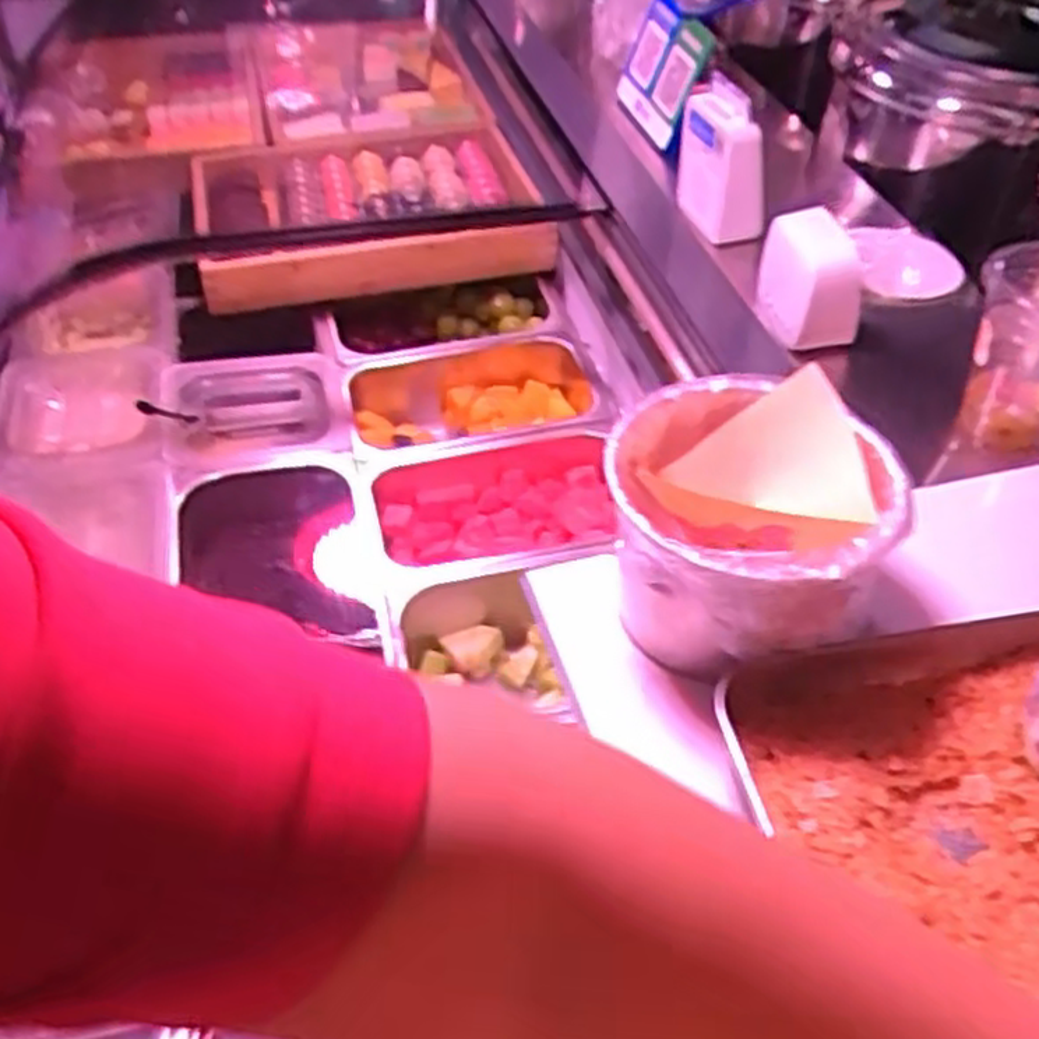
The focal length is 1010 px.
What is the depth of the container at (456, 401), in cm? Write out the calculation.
Edge pixels: (353, 414), (585, 372)
True size ≈ 25.0 cm
Size in pixels = √((585 − 353)² + (414 − 372)²) = 236 px
Distance = focal length × true size ÷ size in pixels = 1010 × 25.0 ÷ 236 = 107.0 cm
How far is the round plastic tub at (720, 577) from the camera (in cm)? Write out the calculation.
Edge pixels: (615, 517), (913, 517)
True size ≈ 17.1 cm
Size in pixels = 913 − 615 = 298 px
Distance = focal length × true size ÷ size in pixels = 1010 × 17.1 ÷ 298 = 58.0 cm
